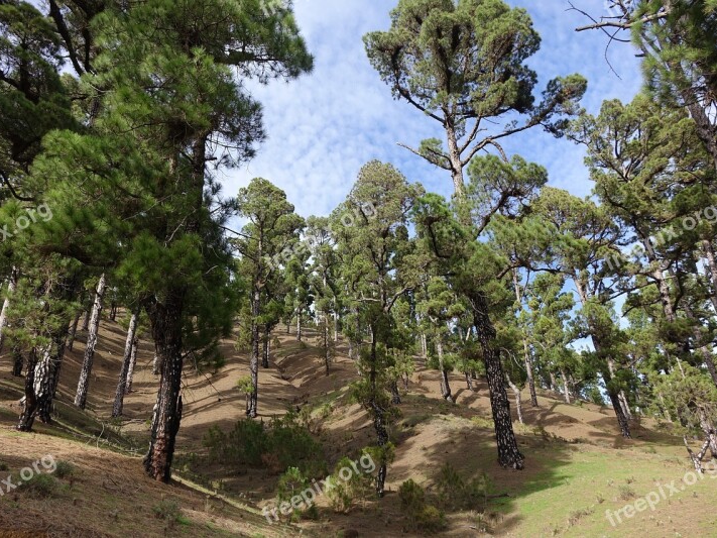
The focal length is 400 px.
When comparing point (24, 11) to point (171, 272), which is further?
point (24, 11)

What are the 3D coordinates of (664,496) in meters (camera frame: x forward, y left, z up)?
(9.51, -7.01, -5.22)

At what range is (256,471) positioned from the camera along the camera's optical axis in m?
15.2

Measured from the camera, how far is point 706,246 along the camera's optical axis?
728 inches

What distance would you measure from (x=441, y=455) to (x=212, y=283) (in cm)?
1100

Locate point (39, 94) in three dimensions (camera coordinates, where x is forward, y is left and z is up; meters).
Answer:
(11.54, 9.48, 5.19)

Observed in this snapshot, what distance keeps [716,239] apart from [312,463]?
792 inches

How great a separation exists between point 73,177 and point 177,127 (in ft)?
8.05

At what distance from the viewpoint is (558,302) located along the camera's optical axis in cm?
2381

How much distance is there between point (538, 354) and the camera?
25.9 metres

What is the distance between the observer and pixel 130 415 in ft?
70.4

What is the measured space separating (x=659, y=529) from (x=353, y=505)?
7.22 m

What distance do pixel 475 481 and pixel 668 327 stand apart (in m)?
10.2

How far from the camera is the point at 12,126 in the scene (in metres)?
10.4

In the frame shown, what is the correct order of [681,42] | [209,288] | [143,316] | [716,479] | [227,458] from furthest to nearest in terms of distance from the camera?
[143,316], [227,458], [716,479], [209,288], [681,42]

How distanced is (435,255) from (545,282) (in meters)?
14.4

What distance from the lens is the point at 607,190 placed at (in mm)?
17328

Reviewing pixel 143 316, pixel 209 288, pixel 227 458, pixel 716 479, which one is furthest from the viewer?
pixel 143 316

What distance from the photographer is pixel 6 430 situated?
8484mm

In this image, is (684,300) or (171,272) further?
(684,300)

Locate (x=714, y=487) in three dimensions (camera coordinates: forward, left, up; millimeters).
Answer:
(10163, -8691, -5332)

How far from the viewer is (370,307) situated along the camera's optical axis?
14.2 meters

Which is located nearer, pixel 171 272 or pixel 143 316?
pixel 171 272
